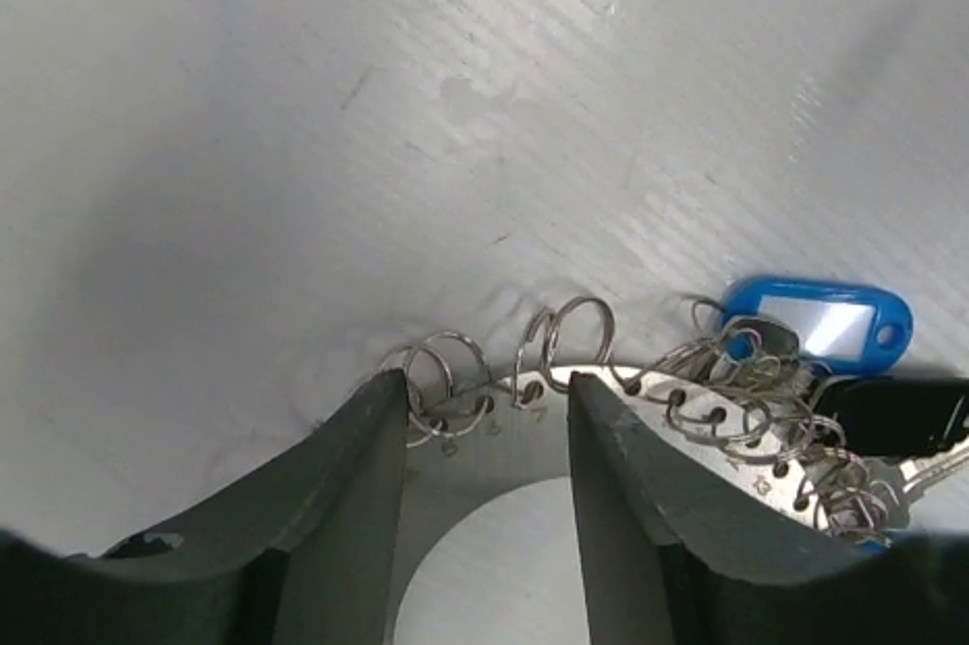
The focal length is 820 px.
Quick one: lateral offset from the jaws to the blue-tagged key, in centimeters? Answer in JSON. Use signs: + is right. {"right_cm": 8.8}
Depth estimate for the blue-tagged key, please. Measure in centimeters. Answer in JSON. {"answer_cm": 19.3}
